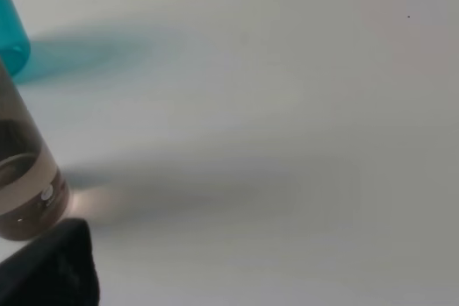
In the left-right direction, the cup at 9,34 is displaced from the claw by 24 cm to the left.
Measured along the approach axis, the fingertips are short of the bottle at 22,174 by 20 cm.
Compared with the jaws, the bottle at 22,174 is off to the left.
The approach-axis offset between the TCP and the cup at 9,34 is 38 cm.
